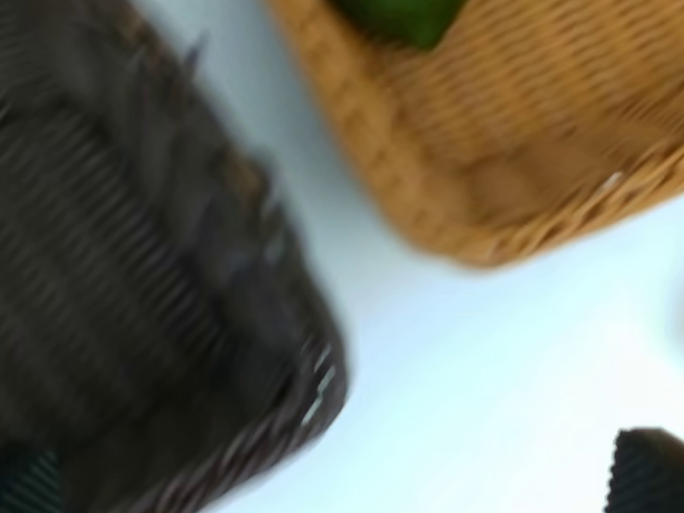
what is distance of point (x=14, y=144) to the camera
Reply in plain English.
Point (x=14, y=144) appears at a camera distance of 0.332 m.
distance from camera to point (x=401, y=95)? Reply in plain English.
Point (x=401, y=95) lies at roughly 0.345 m from the camera.
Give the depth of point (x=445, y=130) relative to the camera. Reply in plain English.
From the viewpoint of this photo, point (x=445, y=130) is 0.346 m away.
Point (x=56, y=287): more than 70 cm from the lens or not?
nope
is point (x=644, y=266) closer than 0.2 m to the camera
nope
